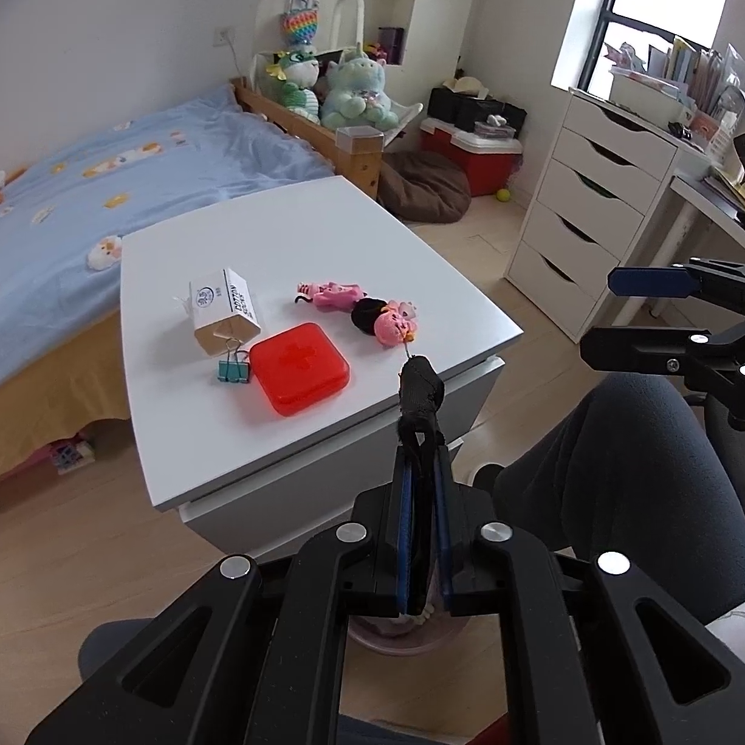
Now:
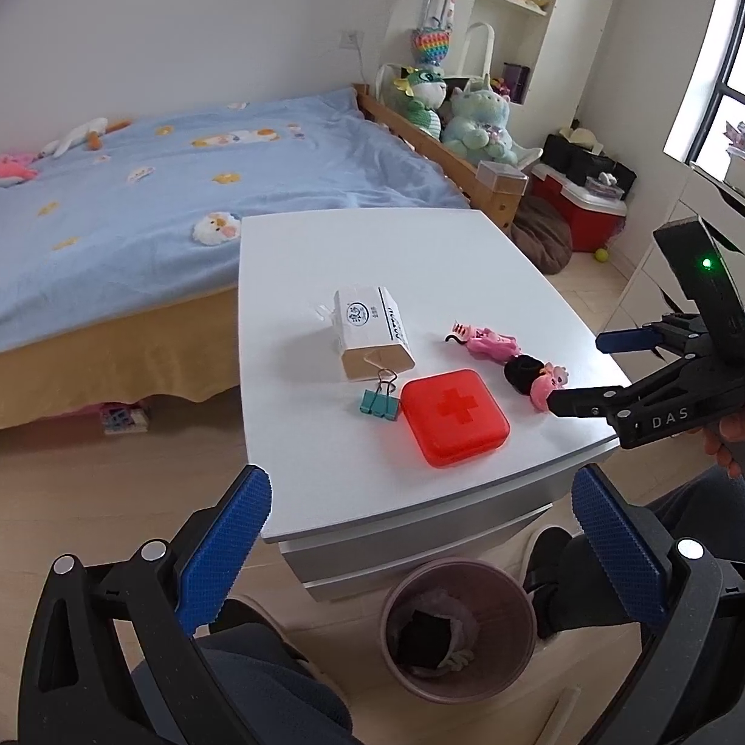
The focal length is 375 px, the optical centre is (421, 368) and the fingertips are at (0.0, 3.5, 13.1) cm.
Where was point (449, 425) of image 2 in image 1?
[291, 376]
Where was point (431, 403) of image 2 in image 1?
[274, 360]
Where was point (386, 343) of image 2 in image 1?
[227, 316]
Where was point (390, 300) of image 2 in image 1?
[235, 278]
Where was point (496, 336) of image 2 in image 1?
[337, 287]
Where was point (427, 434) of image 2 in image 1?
[272, 388]
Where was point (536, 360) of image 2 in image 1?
[378, 300]
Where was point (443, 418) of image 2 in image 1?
[284, 371]
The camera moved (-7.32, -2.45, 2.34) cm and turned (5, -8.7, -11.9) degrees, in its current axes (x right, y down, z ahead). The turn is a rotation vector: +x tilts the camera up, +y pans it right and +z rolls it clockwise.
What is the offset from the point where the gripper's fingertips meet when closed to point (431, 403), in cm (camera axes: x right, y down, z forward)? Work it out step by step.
Match in image 1: (274, 360)
Lens distortion: too large to triangulate
Depth ≈ 24.8 cm
Right of the camera = (x − centre x) × depth / focal length = (431 − 421) × 24.8 / 375 = 0.7 cm
Down from the camera = (y − centre y) × depth / focal length = (403 − 368) × 24.8 / 375 = 2.3 cm
From the fingertips = (right, down, depth) − fingertips = (0.7, 2.3, 24.8) − (0.0, 3.5, 13.1) = (0.7, -1.2, 11.7) cm
Between the fingers? no
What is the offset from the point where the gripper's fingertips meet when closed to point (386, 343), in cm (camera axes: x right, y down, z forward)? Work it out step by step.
Match in image 1: (227, 316)
Lens distortion: too large to triangulate
Depth ≈ 25.2 cm
Right of the camera = (x − centre x) × depth / focal length = (386 − 421) × 25.2 / 375 = -2.4 cm
Down from the camera = (y − centre y) × depth / focal length = (343 − 368) × 25.2 / 375 = -1.7 cm
From the fingertips = (right, down, depth) − fingertips = (-2.4, -1.7, 25.2) − (0.0, 3.5, 13.1) = (-2.4, -5.2, 12.1) cm
Between the fingers? no
